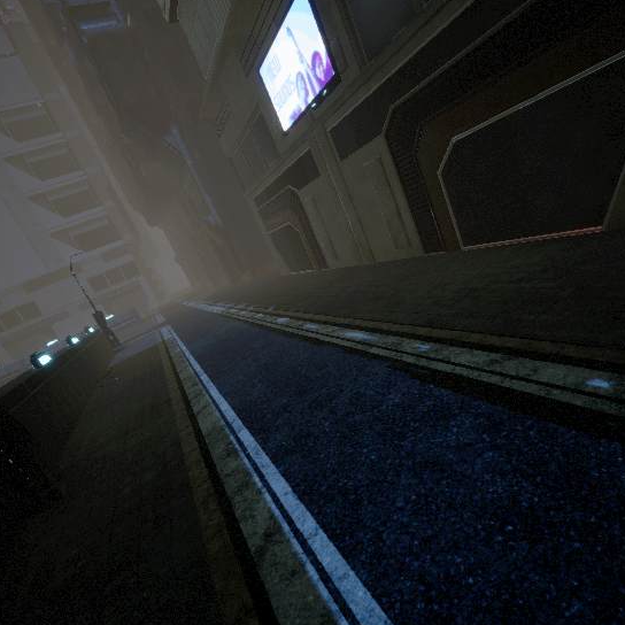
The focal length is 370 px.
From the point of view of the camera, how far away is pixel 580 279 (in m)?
6.26

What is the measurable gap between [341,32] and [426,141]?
4.65m

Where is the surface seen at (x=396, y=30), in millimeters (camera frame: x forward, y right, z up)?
(10507, 2406, 7936)

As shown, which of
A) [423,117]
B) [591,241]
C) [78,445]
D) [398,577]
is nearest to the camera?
[398,577]

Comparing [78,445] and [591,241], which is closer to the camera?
[591,241]

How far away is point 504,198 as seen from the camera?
9754mm

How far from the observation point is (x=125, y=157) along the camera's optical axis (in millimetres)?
44310

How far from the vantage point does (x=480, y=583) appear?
8.37 ft

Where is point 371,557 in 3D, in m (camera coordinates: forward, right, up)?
(3.11, 0.52, -2.13)

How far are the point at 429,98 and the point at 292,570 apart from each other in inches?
453

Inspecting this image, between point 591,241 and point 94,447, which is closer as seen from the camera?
point 591,241

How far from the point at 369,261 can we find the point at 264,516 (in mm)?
13588

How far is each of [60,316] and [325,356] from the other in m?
67.4

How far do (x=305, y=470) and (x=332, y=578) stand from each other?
1.61 m

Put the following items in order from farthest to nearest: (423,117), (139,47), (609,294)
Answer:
(139,47) > (423,117) > (609,294)

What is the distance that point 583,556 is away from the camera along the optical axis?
7.95ft

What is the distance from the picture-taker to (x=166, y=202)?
47562 mm

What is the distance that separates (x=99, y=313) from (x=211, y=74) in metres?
16.3

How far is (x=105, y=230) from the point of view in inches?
2519

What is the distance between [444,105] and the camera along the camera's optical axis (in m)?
10.1

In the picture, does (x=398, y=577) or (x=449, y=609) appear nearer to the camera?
(x=449, y=609)

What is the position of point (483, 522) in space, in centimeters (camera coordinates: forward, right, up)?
(297, 143, -175)

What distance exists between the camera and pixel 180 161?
116 feet
